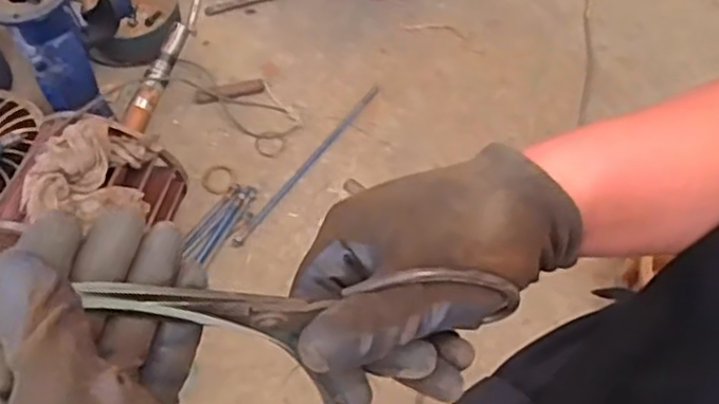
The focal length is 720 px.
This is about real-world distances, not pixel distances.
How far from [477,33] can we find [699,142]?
165.5cm

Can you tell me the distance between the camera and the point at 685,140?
36.3cm

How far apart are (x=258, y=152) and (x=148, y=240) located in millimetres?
1465

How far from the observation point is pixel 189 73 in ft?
5.867

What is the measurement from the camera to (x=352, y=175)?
67.66 inches

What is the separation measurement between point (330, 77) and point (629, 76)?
776 mm

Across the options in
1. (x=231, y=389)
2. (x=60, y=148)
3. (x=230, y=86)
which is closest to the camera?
(x=60, y=148)

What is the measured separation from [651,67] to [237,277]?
47.52 inches

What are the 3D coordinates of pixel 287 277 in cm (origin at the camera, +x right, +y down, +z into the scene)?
(-16.5, 16.6, 160.7)

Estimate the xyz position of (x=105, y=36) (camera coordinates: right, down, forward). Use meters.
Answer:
(-0.610, -0.396, 1.668)

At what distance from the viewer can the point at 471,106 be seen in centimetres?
180.5

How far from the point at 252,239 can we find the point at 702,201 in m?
1.328

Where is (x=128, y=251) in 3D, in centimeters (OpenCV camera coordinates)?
(-9.2, 1.9, 28.2)

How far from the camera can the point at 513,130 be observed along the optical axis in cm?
183.4

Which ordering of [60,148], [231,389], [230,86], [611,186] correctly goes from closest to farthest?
[611,186] → [60,148] → [231,389] → [230,86]

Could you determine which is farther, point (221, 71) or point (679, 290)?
point (221, 71)

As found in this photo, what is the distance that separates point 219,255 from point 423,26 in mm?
841

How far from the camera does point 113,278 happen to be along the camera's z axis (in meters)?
0.277

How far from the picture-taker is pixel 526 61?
1.905 metres

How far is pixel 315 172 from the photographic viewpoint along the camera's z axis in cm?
170.8

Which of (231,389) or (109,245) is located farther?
(231,389)

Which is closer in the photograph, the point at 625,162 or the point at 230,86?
the point at 625,162

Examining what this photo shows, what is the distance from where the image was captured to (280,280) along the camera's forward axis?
1602mm
